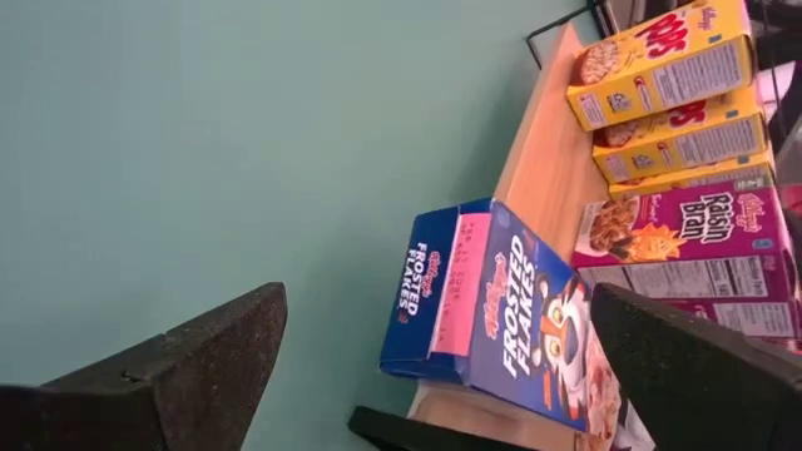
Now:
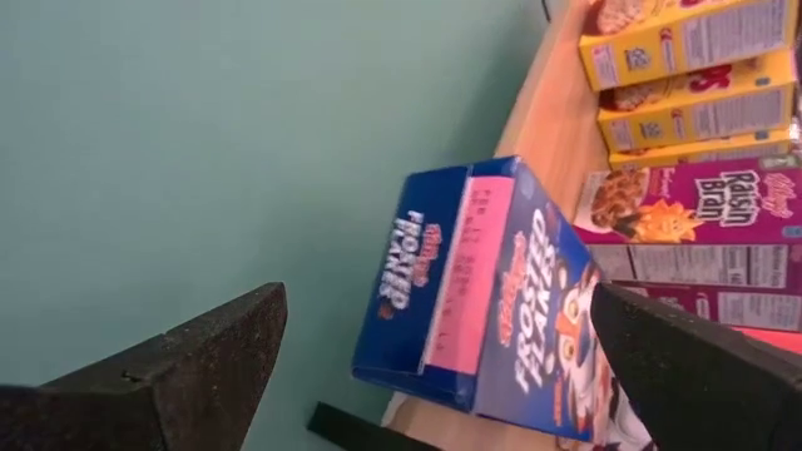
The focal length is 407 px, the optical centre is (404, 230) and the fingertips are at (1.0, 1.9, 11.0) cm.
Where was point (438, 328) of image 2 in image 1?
[439, 325]
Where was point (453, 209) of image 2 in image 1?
[449, 240]
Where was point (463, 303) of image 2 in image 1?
[456, 306]
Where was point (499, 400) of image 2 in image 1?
[490, 377]
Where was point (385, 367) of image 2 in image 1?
[403, 358]
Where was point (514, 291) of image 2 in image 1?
[497, 297]
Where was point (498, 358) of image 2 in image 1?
[486, 347]
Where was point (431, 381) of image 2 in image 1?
[436, 363]
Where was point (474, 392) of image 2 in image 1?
[468, 369]
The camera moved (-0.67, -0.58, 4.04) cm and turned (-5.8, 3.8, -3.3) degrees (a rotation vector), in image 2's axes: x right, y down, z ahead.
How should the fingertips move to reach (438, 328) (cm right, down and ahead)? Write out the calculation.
Same point in image 1: (439, 325)
Lens distortion: small
Without the rotation = (439, 325) rotated by (5.8, -3.8, 3.3) degrees = (407, 283)
Shift in y = 283 − 328 = -45 px
Pixels from centre = 283 − 230 = 53 px
Depth = (focal length × move down − pixels from centre × move ahead) ÷ shift = (407 × (-0.58) − 53 × 4.04) ÷ (-45) = (-236.06 − 214.12) ÷ (-45) = -450.18 ÷ (-45) = 10.0 cm
Right of the camera = (x − centre x) × depth ÷ focal length = (438 − 404) × 10.0 ÷ 407 = 0.8 cm
Down from the camera = (y − centre y) × depth ÷ focal length = (328 − 230) × 10.0 ÷ 407 = 2.4 cm
Offset = (right, down, depth) − fingertips = (0.8, 2.4, 10.0) − (1.0, 1.9, 11.0) = (-0.2, 0.5, -1.0) cm
Between the fingers? yes
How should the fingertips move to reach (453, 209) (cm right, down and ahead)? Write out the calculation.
Same point in image 1: (449, 240)
Lens distortion: small
Without the rotation = (449, 240) rotated by (5.8, -3.8, 3.3) degrees = (422, 201)
Shift in x = 422 − 453 = -31 px
Pixels from centre = 422 − 404 = 18 px
Depth = (focal length × move right − pixels from centre × move ahead) ÷ shift = (407 × (-0.67) − 18 × 4.04) ÷ (-31) = (-272.69 − 72.72) ÷ (-31) = -345.41 ÷ (-31) = 11.1 cm
Right of the camera = (x − centre x) × depth ÷ focal length = (453 − 404) × 11.1 ÷ 407 = 1.3 cm
Down from the camera = (y − centre y) × depth ÷ focal length = (209 − 230) × 11.1 ÷ 407 = -0.6 cm
Offset = (right, down, depth) − fingertips = (1.3, -0.6, 11.1) − (1.0, 1.9, 11.0) = (0.3, -2.5, 0.1) cm
Between the fingers? no
